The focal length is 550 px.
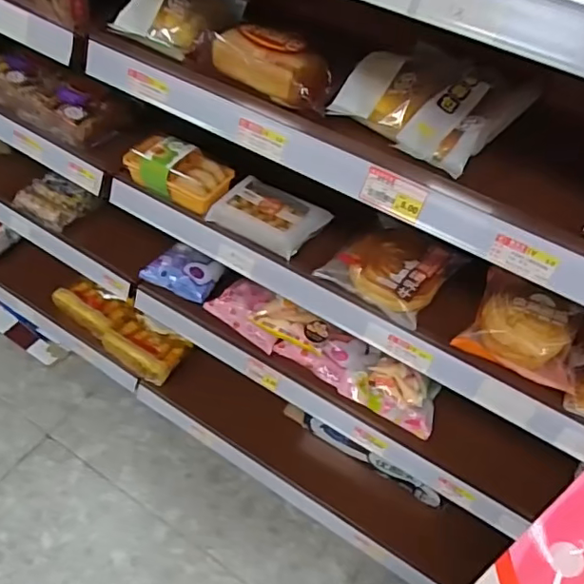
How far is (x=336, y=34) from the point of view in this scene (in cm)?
83.9

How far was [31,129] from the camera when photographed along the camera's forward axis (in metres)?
0.911

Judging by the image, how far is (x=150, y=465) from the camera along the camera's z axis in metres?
1.355

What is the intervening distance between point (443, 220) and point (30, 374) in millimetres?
1261

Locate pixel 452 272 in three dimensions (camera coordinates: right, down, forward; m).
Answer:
(0.226, -0.028, 0.777)

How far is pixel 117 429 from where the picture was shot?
135.7cm

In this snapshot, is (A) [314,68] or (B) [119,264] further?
(B) [119,264]

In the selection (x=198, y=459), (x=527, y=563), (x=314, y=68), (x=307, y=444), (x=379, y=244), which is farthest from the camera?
(x=198, y=459)

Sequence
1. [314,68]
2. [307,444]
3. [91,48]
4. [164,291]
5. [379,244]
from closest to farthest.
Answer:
[314,68], [91,48], [379,244], [164,291], [307,444]

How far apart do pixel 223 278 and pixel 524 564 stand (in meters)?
0.932

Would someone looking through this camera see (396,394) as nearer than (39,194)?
Yes

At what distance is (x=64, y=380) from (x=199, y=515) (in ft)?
1.646

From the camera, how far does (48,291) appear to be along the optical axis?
1404 millimetres

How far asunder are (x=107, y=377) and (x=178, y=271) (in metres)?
0.502

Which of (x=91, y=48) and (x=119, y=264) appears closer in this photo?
(x=91, y=48)

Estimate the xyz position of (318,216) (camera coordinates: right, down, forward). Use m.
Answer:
(0.039, -0.112, 0.814)

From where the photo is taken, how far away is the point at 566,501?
154 mm

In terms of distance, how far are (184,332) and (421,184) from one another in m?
0.636

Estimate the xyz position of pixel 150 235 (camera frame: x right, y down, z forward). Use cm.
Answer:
(-28.5, -11.4, 111.0)

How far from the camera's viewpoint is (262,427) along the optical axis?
4.179ft

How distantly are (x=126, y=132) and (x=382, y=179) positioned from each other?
0.545m

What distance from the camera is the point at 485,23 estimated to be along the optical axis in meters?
0.431

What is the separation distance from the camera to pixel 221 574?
118.6 cm
